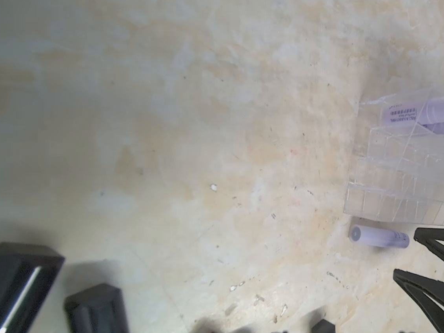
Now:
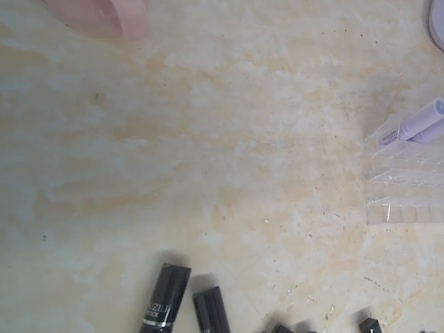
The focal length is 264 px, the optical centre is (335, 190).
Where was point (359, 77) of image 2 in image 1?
[371, 11]
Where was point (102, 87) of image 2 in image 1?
out of view
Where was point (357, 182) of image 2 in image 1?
[341, 154]
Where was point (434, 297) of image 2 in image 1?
[387, 293]
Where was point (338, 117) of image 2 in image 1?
[337, 58]
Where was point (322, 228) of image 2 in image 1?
[290, 206]
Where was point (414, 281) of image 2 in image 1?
[374, 276]
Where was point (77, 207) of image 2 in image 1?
out of view
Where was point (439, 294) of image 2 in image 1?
[392, 290]
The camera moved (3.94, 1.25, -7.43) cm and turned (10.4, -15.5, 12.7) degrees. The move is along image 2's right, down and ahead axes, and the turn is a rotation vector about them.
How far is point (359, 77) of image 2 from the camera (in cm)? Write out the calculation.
Match in image 1: (371, 11)
Lens distortion: small, but non-square pixels can throw off triangulation
Estimated depth: about 32.1 cm
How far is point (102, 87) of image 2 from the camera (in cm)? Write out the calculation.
Match in image 1: out of view, so can't triangulate
Estimated depth: about 20.3 cm
